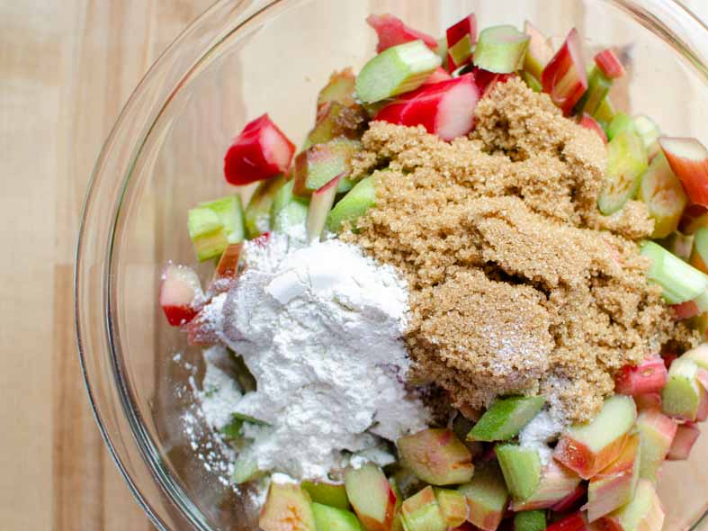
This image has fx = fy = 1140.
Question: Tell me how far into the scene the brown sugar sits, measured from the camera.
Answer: 33.0 centimeters.

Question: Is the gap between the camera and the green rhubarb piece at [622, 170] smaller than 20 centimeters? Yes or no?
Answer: No.

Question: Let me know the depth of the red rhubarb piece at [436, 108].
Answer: 35.4 centimeters.

